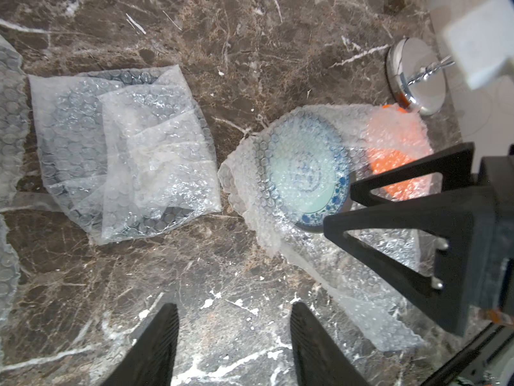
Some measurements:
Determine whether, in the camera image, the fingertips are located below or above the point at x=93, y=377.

Above

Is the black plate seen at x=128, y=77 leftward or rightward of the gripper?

Left

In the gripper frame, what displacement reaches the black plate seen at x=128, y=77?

100 mm left; 87 mm up; 168 mm forward

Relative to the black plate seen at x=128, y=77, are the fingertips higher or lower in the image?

Lower

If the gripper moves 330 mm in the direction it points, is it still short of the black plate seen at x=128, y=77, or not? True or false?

False

